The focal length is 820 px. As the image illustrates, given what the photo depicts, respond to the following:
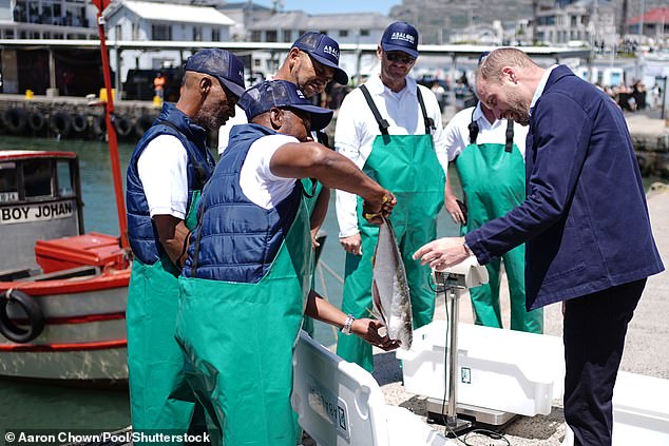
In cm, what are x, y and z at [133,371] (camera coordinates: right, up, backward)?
(-77, -57, -314)

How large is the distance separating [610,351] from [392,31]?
2.28 m

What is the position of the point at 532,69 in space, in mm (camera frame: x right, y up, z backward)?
(670, 522, -2791)

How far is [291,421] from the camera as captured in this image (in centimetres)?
268

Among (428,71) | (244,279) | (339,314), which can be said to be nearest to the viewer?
(244,279)

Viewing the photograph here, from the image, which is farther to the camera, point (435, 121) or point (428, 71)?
point (428, 71)

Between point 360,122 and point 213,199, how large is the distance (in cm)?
193

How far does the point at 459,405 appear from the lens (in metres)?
3.93

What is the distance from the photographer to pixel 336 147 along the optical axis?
14.4 feet

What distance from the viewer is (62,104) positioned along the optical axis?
113 feet

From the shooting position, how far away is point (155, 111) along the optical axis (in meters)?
32.0

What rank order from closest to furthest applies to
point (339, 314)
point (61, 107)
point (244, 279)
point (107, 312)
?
point (244, 279)
point (339, 314)
point (107, 312)
point (61, 107)

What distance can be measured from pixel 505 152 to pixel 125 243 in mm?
4196

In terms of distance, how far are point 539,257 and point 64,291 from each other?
4906 millimetres

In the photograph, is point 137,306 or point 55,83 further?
point 55,83

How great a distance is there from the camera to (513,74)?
2.77 meters

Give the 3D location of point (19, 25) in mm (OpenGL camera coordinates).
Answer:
(-20850, 13062, -54562)

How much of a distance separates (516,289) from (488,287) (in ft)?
0.53

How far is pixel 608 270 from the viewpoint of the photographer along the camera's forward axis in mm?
2650

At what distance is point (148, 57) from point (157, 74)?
20.9m

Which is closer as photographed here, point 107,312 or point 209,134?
point 209,134

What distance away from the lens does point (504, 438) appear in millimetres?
3877

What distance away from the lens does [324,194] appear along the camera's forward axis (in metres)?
4.15
